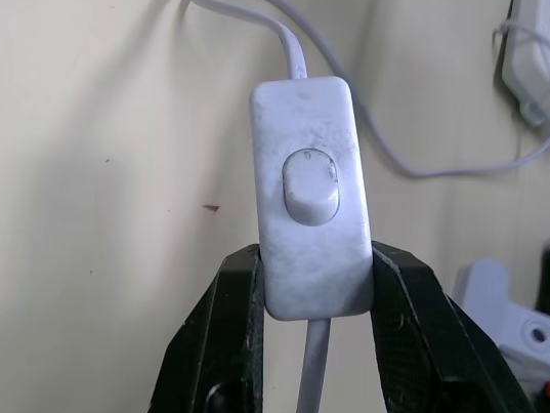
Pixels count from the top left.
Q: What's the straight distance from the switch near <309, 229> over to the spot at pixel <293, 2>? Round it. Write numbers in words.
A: eighteen centimetres
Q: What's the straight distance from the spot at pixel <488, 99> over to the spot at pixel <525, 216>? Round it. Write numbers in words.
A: ten centimetres
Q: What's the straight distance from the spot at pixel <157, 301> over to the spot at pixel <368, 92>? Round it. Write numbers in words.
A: seventeen centimetres
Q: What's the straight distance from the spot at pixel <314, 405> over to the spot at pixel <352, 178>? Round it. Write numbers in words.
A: five centimetres
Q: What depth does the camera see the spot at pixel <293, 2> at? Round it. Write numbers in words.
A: twenty-two centimetres
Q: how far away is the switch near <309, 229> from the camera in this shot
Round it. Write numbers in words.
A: nine centimetres
